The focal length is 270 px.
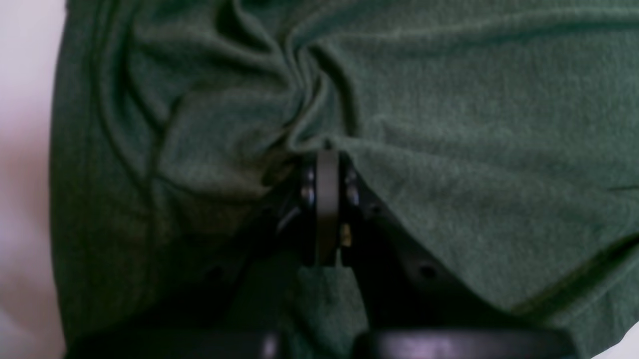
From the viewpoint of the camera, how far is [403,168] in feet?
0.415

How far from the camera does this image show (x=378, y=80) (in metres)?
0.131

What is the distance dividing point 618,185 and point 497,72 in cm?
8.3

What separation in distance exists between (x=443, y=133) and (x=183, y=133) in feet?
0.396

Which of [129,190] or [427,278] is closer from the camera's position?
[427,278]

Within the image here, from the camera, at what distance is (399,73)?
133 millimetres

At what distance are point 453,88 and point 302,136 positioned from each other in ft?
0.258

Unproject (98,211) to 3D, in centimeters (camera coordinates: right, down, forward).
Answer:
(-10.4, 1.4, 12.4)

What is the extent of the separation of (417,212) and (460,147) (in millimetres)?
37

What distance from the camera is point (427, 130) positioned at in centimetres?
12.9

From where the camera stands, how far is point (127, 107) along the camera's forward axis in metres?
0.125

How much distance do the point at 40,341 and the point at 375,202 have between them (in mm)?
172

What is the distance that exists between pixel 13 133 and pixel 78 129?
0.102 feet

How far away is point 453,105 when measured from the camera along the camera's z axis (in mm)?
134

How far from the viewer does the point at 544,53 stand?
0.134 meters

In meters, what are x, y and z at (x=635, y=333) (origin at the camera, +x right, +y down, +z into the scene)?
(0.154, 0.075, 0.129)

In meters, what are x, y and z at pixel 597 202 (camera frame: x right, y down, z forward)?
(0.133, 0.010, 0.130)

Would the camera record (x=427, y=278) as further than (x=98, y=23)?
No

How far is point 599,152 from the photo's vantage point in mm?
132

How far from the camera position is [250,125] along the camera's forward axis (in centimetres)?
12.8
